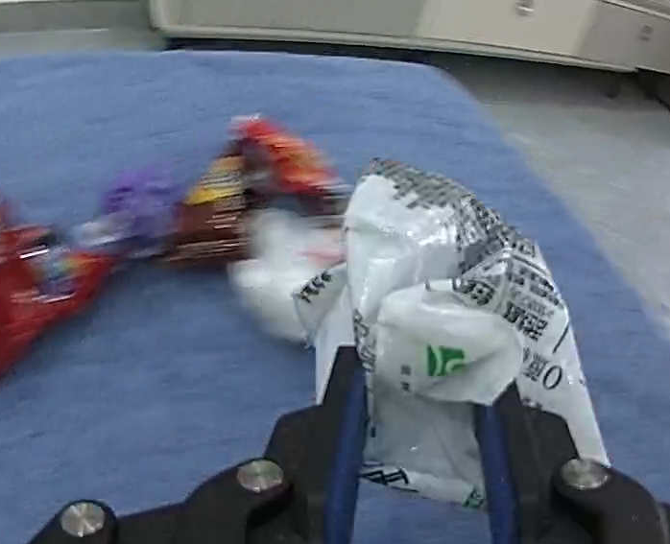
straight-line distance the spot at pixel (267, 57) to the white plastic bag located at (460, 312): 40 cm
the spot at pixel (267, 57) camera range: 46 cm
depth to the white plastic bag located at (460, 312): 12 cm
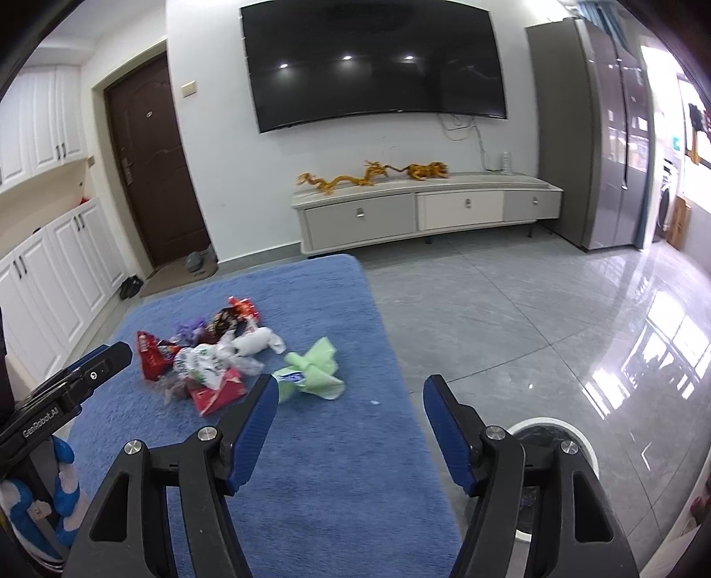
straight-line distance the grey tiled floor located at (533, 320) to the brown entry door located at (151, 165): 284 cm
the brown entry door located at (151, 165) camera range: 161 cm
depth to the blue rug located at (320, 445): 25 cm
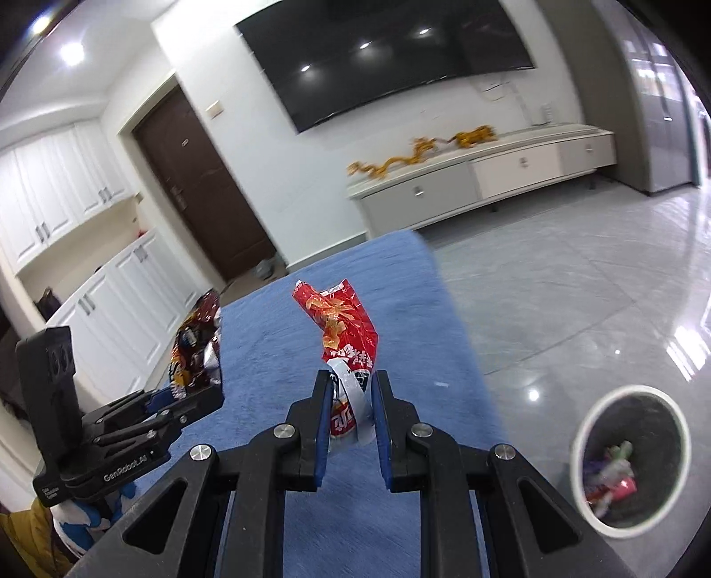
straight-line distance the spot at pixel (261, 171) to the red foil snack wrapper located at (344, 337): 163 cm
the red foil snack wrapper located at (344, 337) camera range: 13 cm
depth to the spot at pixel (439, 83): 108 cm
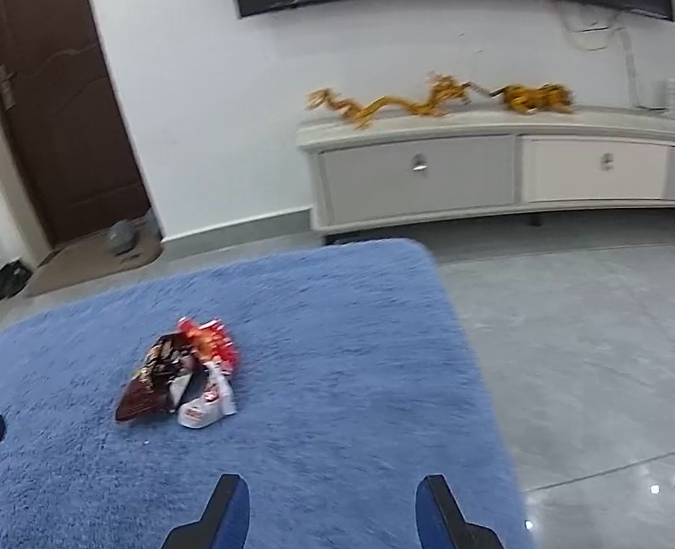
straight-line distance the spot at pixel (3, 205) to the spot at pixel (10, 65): 76 cm
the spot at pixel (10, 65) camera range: 175 cm
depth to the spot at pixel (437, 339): 35 cm
